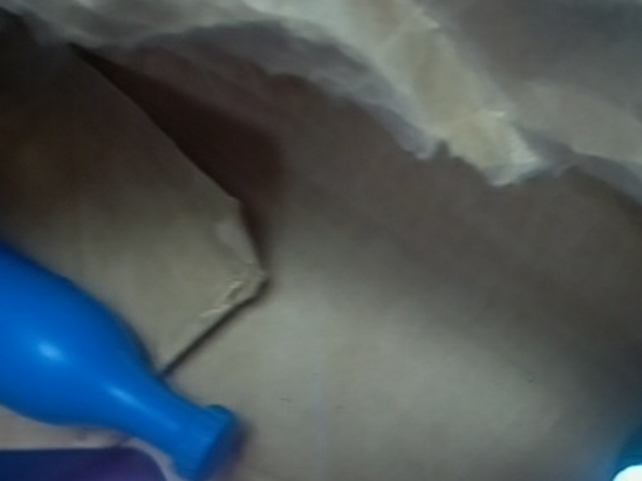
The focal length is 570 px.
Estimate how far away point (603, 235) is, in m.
0.133
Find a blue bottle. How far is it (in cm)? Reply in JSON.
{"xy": [12, 327], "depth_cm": 12.7}
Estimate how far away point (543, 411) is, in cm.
13.7
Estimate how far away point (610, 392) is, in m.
0.134
